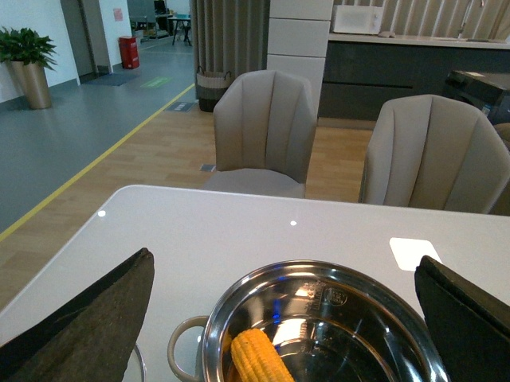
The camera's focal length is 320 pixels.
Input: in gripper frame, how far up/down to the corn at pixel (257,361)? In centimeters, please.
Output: It's 23.8 cm down in the gripper's frame.
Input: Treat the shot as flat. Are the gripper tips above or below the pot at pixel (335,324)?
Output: In the shot, the gripper tips are above the pot at pixel (335,324).
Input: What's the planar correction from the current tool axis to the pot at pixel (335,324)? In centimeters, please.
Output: Shift 9.7 cm right and 27.7 cm down.
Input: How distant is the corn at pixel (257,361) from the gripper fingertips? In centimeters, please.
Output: 26.5 cm.
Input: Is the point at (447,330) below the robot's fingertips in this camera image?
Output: Yes.
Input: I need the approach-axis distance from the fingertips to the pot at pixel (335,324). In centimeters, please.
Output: 19.2 cm more.
